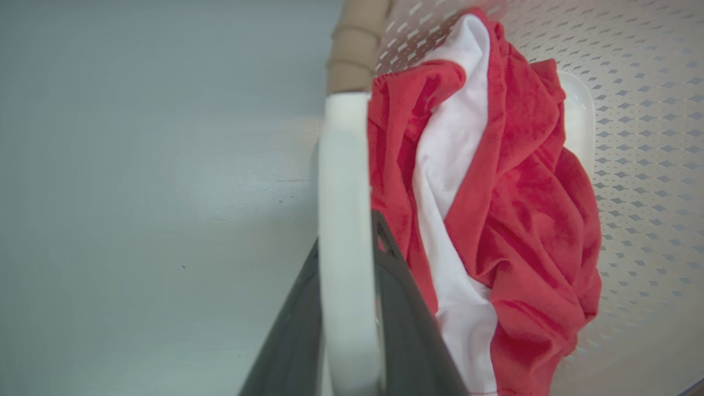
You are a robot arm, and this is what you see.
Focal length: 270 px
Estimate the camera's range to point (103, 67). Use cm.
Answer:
16.1cm.
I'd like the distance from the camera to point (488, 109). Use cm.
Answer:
12.8cm.
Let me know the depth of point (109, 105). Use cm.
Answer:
16.5cm.
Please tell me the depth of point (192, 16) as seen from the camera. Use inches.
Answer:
6.6in.
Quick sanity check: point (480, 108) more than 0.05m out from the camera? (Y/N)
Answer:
Y.
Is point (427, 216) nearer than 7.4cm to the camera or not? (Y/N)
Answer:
N.
